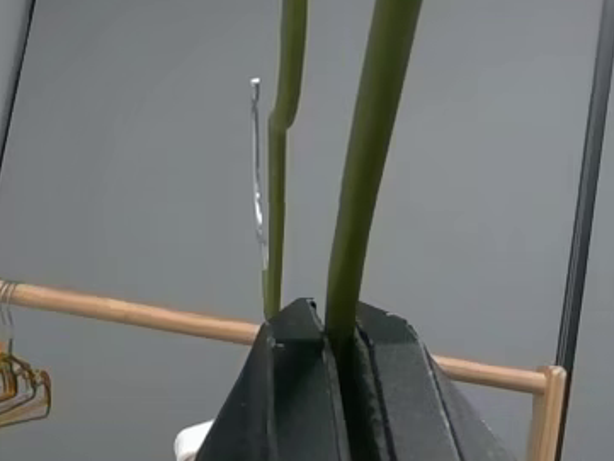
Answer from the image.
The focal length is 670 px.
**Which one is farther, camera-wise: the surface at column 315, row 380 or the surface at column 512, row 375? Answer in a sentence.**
Of the pair the surface at column 315, row 380 and the surface at column 512, row 375, the one farther out is the surface at column 512, row 375.

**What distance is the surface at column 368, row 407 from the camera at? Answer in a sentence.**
Judging by eye, the surface at column 368, row 407 is 0.070 metres from the camera.

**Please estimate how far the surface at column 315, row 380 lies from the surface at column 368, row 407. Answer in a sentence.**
As the crow flies, the surface at column 315, row 380 to the surface at column 368, row 407 is 0.006 metres.

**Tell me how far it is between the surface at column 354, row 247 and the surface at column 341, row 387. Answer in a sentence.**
Going straight from the surface at column 354, row 247 to the surface at column 341, row 387 covers 0.017 metres.

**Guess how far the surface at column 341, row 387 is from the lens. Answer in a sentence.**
In camera coordinates, the surface at column 341, row 387 has a depth of 0.078 metres.

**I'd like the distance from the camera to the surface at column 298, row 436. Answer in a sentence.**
The distance between the lens and the surface at column 298, row 436 is 0.065 metres.

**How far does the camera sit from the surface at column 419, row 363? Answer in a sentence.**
Measured from the camera, the surface at column 419, row 363 is 0.076 metres away.

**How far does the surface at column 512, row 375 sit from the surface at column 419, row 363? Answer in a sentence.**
The distance of the surface at column 419, row 363 from the surface at column 512, row 375 is about 0.722 metres.

